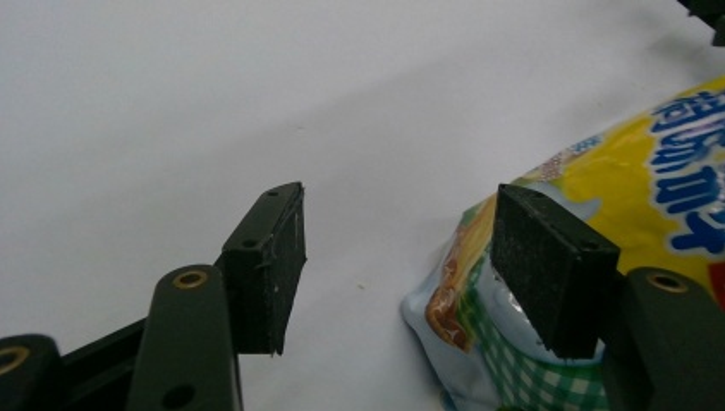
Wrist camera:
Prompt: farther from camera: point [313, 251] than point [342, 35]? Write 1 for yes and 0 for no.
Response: 0

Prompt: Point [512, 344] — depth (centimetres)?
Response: 11.6 cm.

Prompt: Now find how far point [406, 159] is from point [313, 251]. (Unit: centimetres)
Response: 8.3 cm.

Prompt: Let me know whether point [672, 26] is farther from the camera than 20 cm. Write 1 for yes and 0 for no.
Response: 1

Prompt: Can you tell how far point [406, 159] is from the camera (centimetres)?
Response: 22.6 cm.

